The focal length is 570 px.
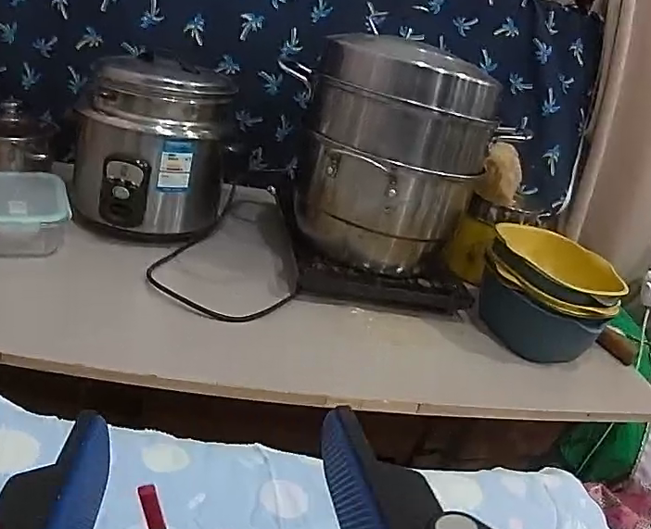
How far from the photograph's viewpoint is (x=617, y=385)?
0.820 meters

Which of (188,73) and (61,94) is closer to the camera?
(188,73)

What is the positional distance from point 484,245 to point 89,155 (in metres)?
0.658

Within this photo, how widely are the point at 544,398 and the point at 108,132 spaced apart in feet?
2.343

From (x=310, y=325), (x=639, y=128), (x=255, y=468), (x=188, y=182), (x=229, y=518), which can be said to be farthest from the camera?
(x=639, y=128)

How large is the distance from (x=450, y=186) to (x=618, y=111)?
536 millimetres

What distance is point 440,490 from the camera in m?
0.554

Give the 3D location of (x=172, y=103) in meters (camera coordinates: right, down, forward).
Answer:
(-0.210, -0.229, 0.759)

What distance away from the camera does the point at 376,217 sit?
786 mm

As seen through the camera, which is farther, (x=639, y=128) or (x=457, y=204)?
(x=639, y=128)

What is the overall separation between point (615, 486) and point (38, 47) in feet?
4.485

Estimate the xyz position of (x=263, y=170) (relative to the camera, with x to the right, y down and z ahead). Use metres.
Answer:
(-0.123, -0.191, 1.146)

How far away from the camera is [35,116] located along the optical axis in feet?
3.305

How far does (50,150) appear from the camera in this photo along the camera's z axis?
2.973 ft

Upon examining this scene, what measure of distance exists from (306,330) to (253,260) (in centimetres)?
19.2

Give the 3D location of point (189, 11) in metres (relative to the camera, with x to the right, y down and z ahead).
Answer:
(-0.231, -0.463, 0.944)

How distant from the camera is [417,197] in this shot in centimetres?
77.8

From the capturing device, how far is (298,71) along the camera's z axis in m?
1.005

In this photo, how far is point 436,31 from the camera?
3.425ft

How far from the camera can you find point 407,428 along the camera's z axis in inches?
33.12

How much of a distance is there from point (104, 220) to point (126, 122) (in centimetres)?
14.9

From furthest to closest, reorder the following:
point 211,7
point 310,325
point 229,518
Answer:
point 211,7 → point 310,325 → point 229,518

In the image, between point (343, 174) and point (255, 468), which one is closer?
point (255, 468)
